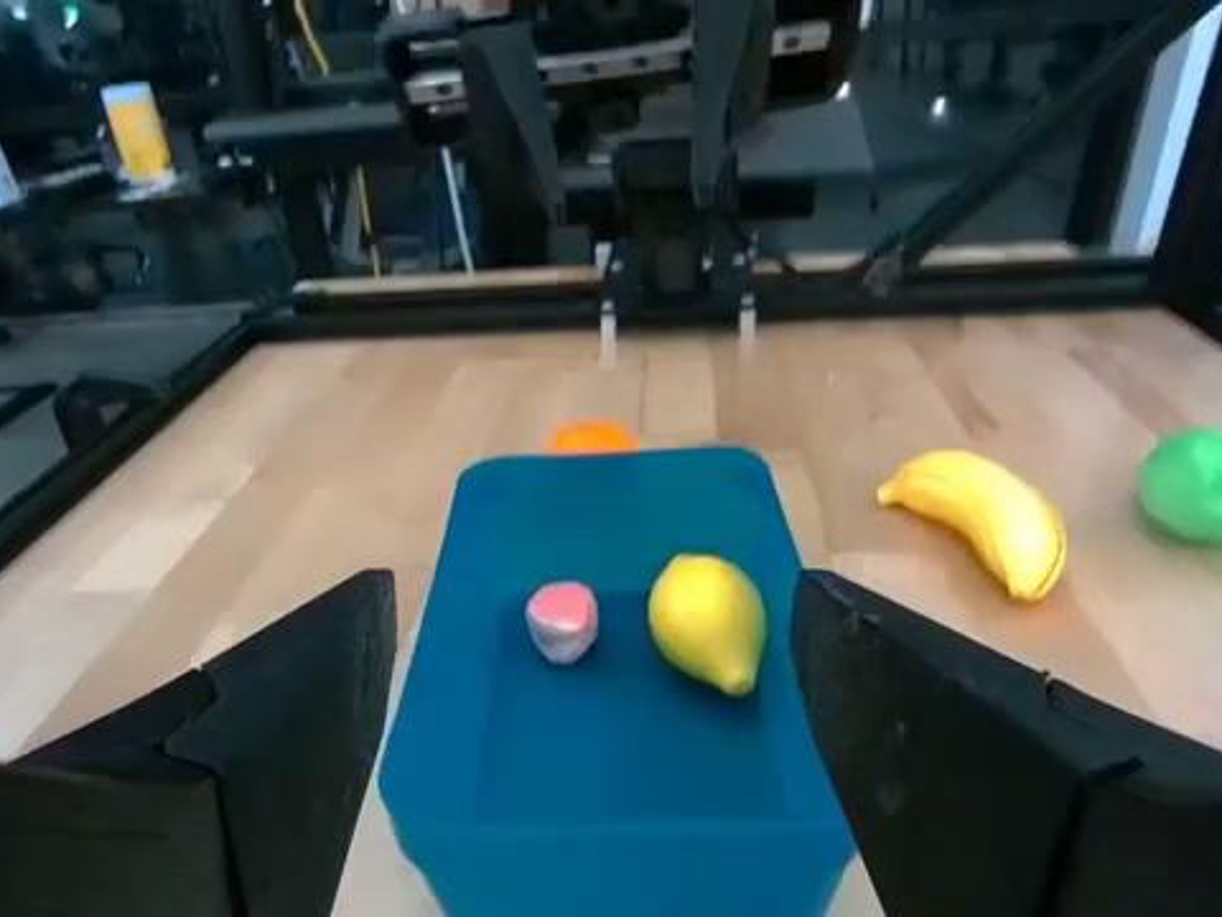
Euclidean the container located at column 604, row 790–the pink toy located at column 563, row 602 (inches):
3.0
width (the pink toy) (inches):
1.1
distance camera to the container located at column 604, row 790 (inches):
11.0
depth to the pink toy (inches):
13.0
